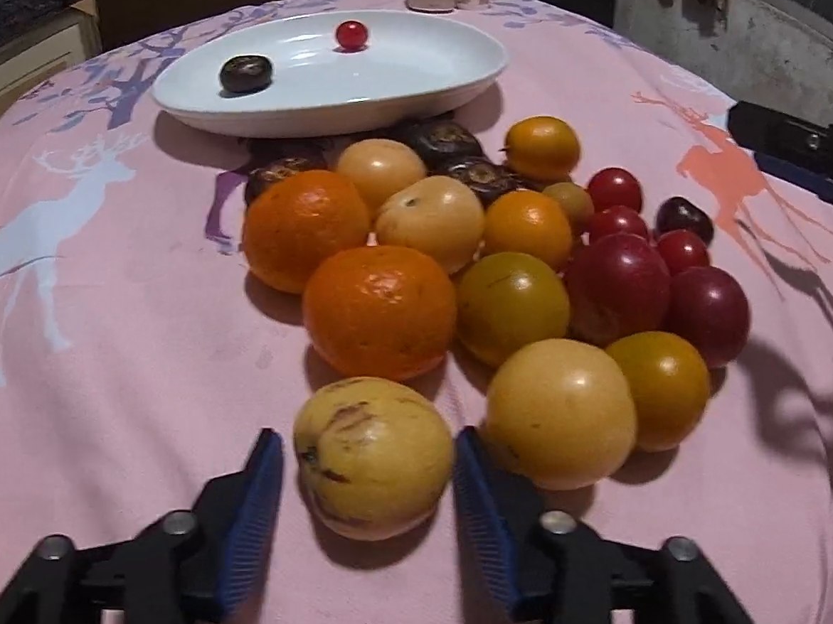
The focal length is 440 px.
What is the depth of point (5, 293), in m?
0.174
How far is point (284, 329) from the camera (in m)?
0.155
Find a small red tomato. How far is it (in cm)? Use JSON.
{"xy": [350, 35], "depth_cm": 31.7}
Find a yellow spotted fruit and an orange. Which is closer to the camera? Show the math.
Yellow spotted fruit: at (373, 458), depth ≈ 9.1 cm
Orange: at (378, 311), depth ≈ 11.6 cm
Comparison: 9.1 < 11.6
Closer: yellow spotted fruit
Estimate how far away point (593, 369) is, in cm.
9.3
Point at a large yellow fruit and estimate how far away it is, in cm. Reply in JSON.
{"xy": [562, 411], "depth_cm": 9.0}
